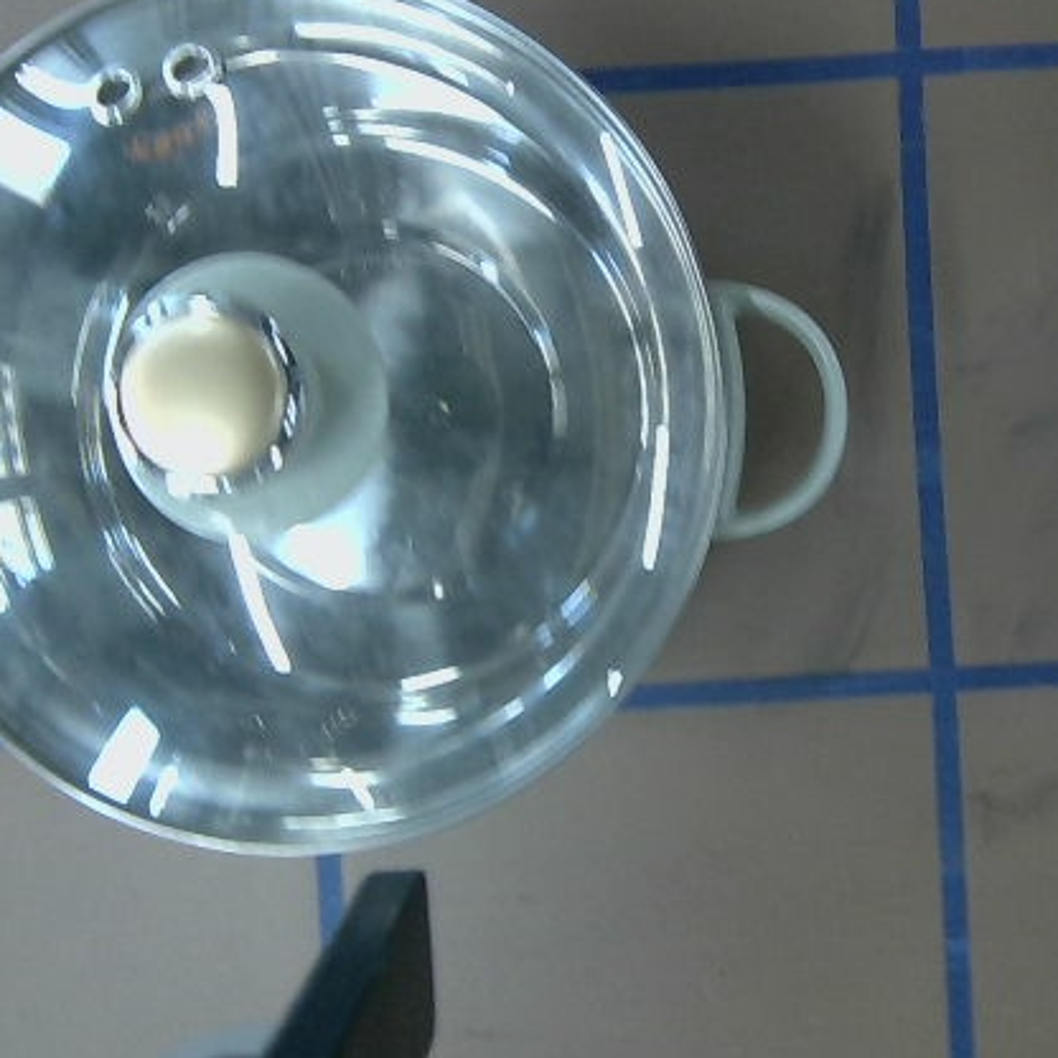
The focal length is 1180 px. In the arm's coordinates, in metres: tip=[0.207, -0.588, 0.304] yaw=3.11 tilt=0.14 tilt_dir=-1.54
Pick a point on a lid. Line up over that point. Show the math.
Lid: pixel (298, 451)
Going straight down, the gripper lands at: (734, 639)
Error right in the image ≈ -0.105 m
Error up in the image ≈ 0.067 m
Image right, in the arm's axes = (cos(yaw), sin(yaw)) = (cos(3.11), sin(3.11)) = (-1.000, 0.032)
Image up, in the arm's axes = (-sin(yaw), cos(yaw)) = (-0.032, -1.000)
Move = error right * image right + error up * image up = -0.105 * (-1.000, 0.032) + 0.067 * (-0.032, -1.000) = (0.103, -0.070) m
New position = tip + move = (0.207, -0.588) + (0.103, -0.070) = (0.310, -0.658) m
Length of the move = sqrt(0.103^2 + (-0.070)^2) = 0.125 m
Lined up already (within 0.02 m)? 0.125 >= 0.02, so no
